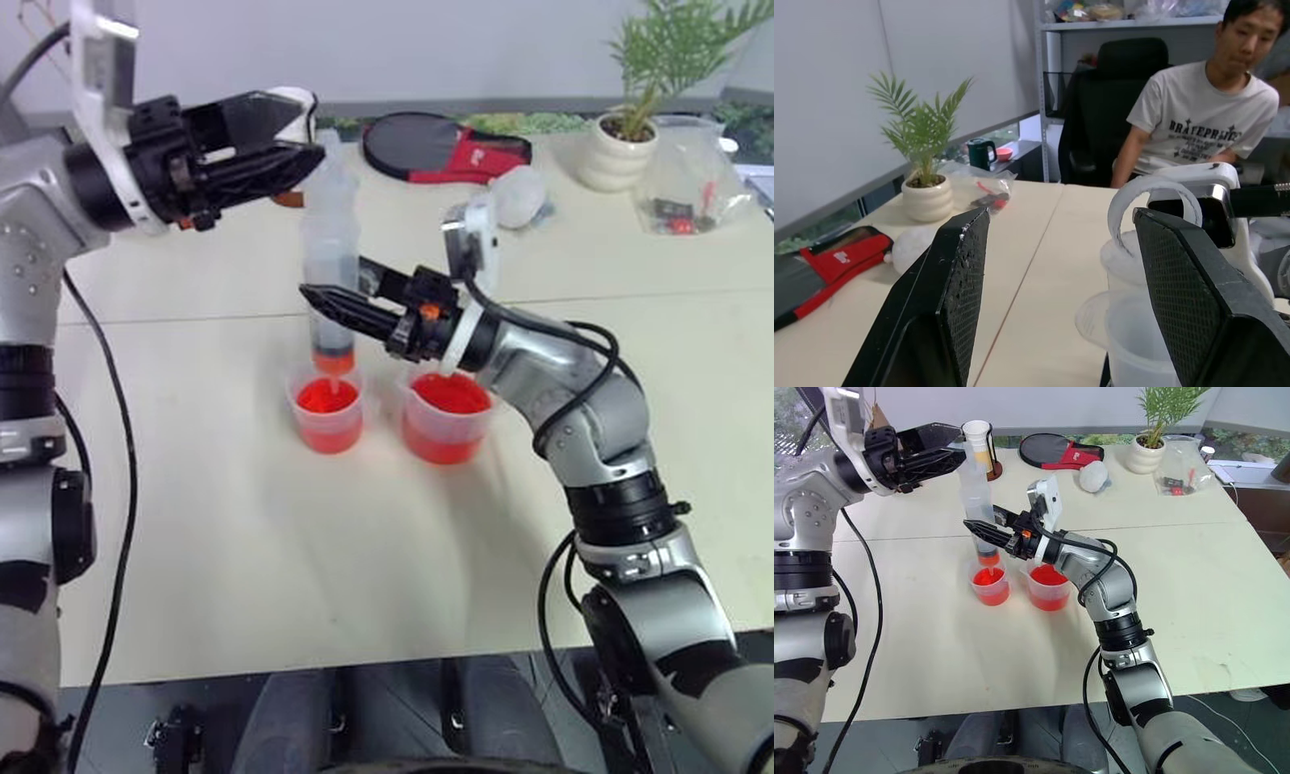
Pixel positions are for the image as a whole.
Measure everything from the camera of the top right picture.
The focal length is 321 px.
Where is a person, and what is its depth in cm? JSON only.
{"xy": [1201, 113], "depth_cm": 107.9}
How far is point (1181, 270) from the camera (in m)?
0.073
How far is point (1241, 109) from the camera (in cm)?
105.1
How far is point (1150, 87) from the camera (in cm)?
111.7
